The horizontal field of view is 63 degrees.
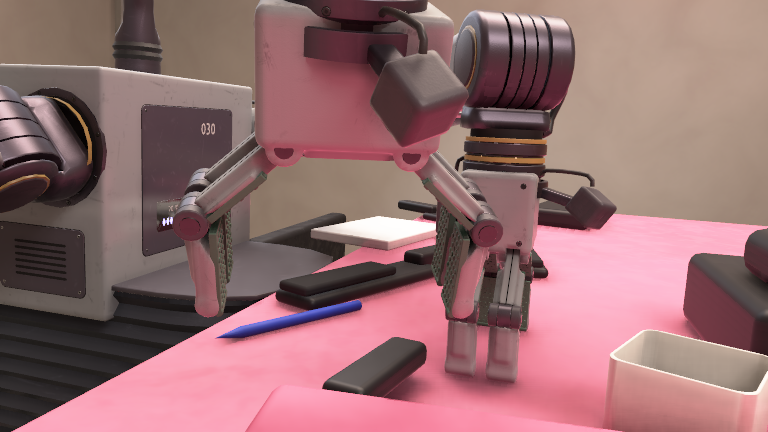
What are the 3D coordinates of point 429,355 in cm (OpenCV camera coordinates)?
(3.6, 11.0, 49.1)

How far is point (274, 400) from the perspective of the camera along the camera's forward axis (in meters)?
0.303

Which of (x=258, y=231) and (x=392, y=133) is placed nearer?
(x=392, y=133)

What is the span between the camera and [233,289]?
0.741 metres

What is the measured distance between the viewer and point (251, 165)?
0.275m

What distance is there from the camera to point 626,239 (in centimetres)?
108.9

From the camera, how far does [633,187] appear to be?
112.18 inches

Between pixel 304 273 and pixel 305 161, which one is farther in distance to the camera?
pixel 305 161

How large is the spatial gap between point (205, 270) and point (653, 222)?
1.225 metres

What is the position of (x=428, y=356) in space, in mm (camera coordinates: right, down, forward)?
(35, 110, 489)

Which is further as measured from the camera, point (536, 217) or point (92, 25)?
point (92, 25)

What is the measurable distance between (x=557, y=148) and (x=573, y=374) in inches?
101.84

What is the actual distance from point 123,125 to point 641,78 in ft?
8.431

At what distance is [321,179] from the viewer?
3.296 m

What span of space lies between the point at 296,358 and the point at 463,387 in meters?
0.128

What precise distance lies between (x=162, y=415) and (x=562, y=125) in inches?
108.86

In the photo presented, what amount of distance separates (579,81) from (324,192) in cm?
138.2

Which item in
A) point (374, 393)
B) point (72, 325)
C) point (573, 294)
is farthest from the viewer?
point (72, 325)

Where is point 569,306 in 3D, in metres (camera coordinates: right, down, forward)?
(0.194, 0.094, 0.650)

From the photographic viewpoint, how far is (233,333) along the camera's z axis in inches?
19.74

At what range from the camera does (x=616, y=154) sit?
112.33 inches

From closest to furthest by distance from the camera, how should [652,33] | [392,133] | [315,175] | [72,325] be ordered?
[392,133] → [72,325] → [652,33] → [315,175]

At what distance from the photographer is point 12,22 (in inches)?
114.76
